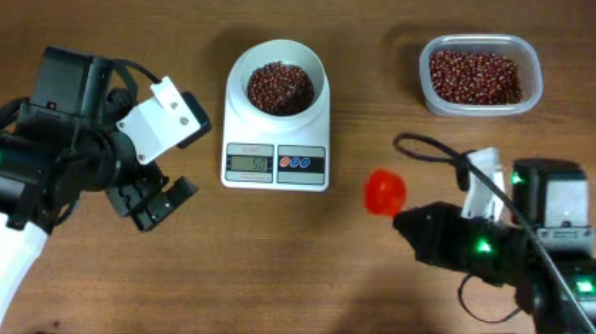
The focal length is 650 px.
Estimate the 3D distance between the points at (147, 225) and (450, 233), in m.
0.31
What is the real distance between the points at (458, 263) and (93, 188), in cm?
37.5
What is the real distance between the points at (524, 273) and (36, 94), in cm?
43.1
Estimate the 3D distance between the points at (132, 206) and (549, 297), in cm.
37.0
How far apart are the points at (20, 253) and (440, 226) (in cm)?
40.9
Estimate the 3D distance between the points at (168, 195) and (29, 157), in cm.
19.5
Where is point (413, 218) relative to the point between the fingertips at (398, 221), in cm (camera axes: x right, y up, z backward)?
1.0, 0.8, 2.5
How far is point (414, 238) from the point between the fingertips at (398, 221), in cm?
4.2
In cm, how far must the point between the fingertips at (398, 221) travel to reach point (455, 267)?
10.4
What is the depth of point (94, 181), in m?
0.58
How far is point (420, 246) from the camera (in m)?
0.67
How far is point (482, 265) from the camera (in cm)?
63.4
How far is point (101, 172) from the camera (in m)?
0.58
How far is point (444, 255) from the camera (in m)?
0.66
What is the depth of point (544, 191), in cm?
56.9
